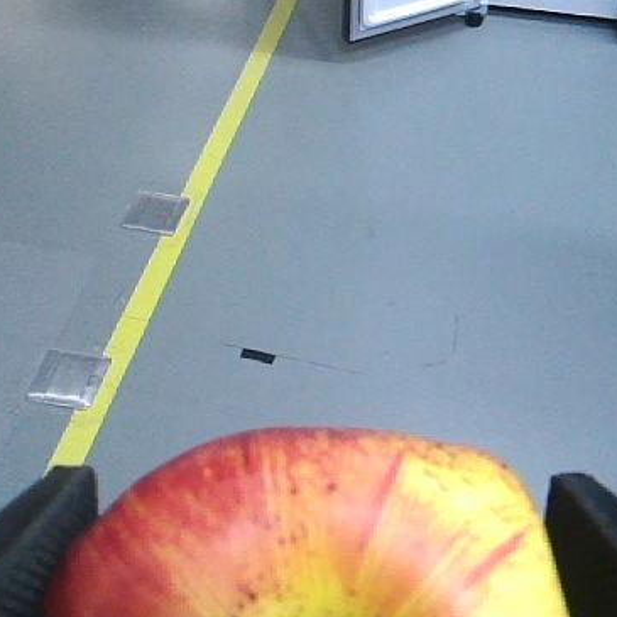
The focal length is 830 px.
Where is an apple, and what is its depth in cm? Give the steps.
Location: (300, 589)
Endpoints: (48, 590), (560, 590)
Apparent span = 560 - 48 = 512 px
True span: about 6.1 cm
Depth = focal length * true span / apparent span = 830 * 6.1 / 512 = 9.9 cm
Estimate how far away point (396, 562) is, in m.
0.097
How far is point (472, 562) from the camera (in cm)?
9.8
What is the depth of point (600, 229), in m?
1.744
